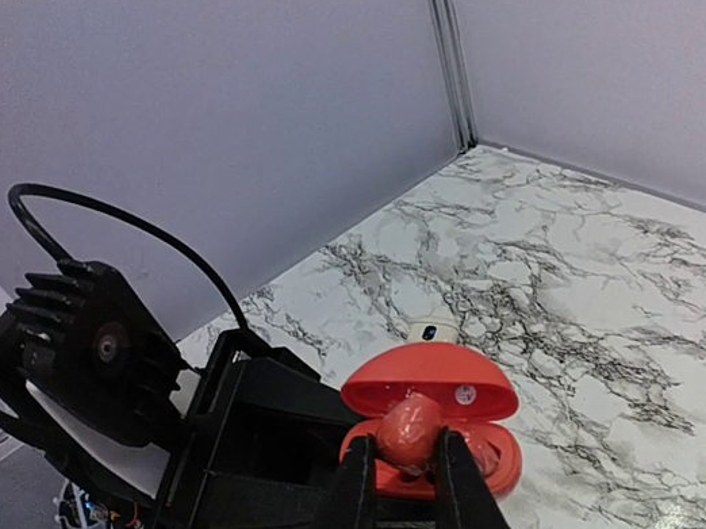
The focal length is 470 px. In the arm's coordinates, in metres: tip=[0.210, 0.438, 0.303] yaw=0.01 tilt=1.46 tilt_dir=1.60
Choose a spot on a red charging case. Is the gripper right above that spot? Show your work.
Red charging case: pixel (475, 395)
Going straight down, the gripper lands at: (427, 492)
Error right in the image ≈ 0.016 m
Error up in the image ≈ 0.021 m
Image right, in the arm's axes = (cos(yaw), sin(yaw)) = (cos(0.01), sin(0.01)) = (1.000, 0.010)
Image up, in the arm's axes = (-sin(yaw), cos(yaw)) = (-0.010, 1.000)
Move = error right × image right + error up × image up = 0.016 × (1.000, 0.010) + 0.021 × (-0.010, 1.000) = (0.016, 0.021) m
Target = tip + move = (0.210, 0.438) + (0.016, 0.021) = (0.226, 0.459) m
Length of the move = √(0.016² + 0.021²) = 0.026 m
Lined up (within 0.02 m)? 0.026 ≥ 0.02, so no
